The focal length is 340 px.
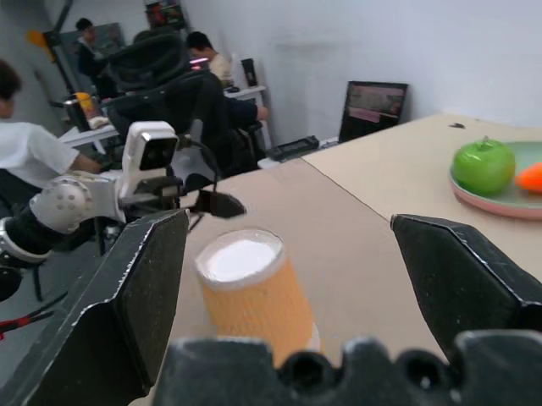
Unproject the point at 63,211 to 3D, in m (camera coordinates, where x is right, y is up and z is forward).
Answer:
(-0.231, -0.014, 0.377)

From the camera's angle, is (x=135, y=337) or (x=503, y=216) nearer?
(x=135, y=337)

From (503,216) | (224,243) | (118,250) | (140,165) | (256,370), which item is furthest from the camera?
(503,216)

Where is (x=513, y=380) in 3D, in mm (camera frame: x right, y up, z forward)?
(35, -25, 46)

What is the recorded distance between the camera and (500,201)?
1.476 ft

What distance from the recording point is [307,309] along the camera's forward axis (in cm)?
26.8

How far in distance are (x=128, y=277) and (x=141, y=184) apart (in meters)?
0.32

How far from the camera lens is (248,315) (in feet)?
0.77

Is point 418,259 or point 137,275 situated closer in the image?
point 137,275

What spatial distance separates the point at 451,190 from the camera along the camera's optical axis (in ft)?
1.67

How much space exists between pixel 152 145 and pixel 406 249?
0.30 metres

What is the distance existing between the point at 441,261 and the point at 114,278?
0.07 meters

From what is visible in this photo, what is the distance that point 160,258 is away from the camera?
7.5 centimetres

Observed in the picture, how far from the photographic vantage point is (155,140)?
0.34 metres

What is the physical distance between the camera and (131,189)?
361 mm

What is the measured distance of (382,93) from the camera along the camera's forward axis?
1.04 metres

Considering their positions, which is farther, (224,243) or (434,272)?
(224,243)

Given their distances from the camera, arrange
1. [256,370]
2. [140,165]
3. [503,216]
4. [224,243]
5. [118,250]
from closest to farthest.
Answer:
1. [256,370]
2. [118,250]
3. [224,243]
4. [140,165]
5. [503,216]

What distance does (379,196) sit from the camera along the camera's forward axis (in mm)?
548

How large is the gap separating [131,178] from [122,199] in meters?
0.03

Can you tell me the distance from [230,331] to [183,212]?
0.17 m

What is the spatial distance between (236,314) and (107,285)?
187 millimetres

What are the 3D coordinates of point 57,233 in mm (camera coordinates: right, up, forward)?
(-246, -40, 390)
